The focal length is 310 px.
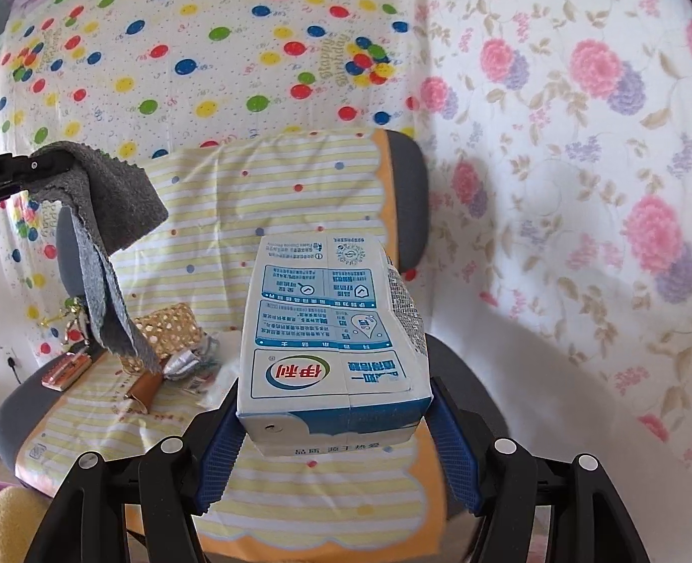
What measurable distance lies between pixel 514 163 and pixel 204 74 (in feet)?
2.367

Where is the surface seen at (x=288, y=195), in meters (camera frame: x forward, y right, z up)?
(0.498, -0.095, 0.144)

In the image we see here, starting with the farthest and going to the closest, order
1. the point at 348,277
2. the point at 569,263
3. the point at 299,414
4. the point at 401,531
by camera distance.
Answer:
the point at 569,263
the point at 401,531
the point at 348,277
the point at 299,414

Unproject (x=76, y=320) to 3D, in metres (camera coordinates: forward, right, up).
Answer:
(0.473, -0.577, -0.070)

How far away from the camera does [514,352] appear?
0.619m

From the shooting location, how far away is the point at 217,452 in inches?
2.86

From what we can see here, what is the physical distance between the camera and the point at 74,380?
1.258ft

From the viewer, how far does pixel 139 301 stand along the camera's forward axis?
0.502 meters

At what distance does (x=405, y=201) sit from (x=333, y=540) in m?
0.485

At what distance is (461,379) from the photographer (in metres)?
0.372

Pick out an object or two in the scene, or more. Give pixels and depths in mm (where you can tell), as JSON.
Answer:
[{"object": "yellow striped cover", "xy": [258, 199], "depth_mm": 494}, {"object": "office chair", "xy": [404, 204], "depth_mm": 506}, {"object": "gold woven box", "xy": [167, 330], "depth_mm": 409}, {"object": "cloth", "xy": [107, 224], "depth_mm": 196}, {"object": "orange pack", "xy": [67, 370]}]

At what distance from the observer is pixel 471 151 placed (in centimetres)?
66.3

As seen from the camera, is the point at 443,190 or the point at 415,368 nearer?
the point at 415,368

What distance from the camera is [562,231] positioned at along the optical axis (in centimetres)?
45.7

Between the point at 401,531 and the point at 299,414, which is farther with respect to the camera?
the point at 401,531

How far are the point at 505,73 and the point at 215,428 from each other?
0.733 metres

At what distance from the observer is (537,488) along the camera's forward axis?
0.166 feet
